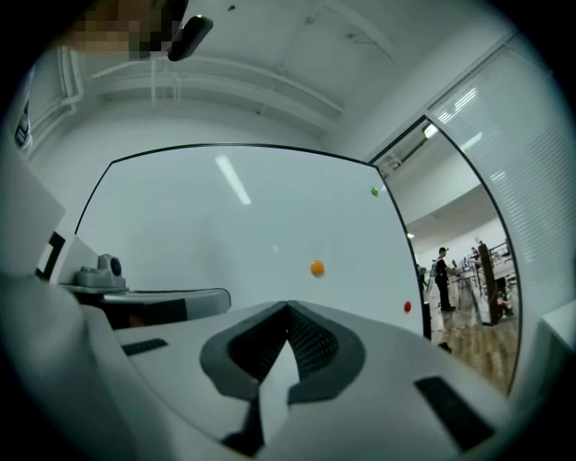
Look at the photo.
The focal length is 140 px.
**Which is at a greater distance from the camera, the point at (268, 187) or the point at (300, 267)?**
point at (268, 187)

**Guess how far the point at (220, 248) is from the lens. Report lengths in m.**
0.258

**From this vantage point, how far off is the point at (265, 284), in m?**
0.251

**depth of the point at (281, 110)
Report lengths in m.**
1.495

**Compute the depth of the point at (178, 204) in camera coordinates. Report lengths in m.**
0.273

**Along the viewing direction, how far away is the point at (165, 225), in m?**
0.247

